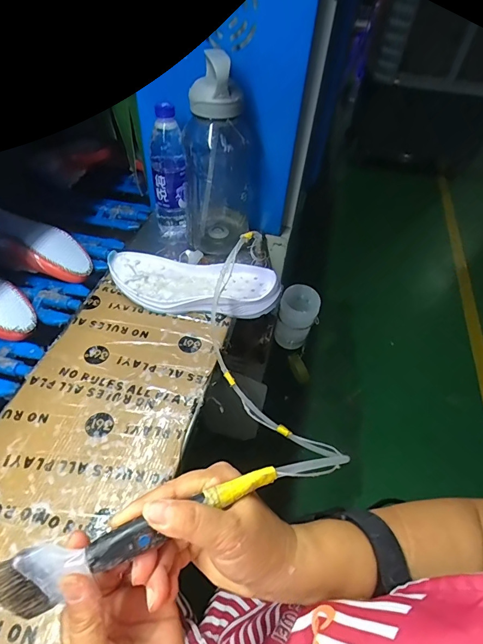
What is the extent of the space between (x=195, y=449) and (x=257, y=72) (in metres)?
1.124

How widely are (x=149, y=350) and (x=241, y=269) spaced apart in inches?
8.04

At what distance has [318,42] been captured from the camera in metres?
0.559

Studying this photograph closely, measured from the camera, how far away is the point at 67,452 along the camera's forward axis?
0.458 metres

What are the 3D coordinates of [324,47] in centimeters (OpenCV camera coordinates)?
(12.2, -40.4, 56.2)

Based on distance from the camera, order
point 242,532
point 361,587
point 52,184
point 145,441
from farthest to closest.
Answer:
point 52,184
point 145,441
point 361,587
point 242,532

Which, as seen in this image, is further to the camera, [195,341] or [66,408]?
[195,341]

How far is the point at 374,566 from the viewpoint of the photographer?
0.862 ft

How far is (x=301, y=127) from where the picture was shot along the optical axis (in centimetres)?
65.2

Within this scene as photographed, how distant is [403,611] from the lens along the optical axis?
0.209 meters

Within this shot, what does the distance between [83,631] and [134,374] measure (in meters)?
0.353

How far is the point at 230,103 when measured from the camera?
1.780ft

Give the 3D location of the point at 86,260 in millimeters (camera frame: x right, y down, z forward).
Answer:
(-288, -114, 711)

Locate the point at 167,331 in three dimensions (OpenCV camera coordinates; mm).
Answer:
(-114, 15, 591)

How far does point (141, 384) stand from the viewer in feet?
1.731

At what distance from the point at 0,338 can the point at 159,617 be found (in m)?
0.508

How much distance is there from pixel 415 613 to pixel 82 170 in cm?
94.6

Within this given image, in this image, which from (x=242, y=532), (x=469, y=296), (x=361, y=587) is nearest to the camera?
(x=242, y=532)

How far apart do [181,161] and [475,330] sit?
2.073 meters

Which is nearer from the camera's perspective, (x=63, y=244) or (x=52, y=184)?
(x=63, y=244)

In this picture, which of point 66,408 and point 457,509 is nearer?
point 457,509

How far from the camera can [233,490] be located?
0.247 meters

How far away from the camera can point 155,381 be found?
533 mm
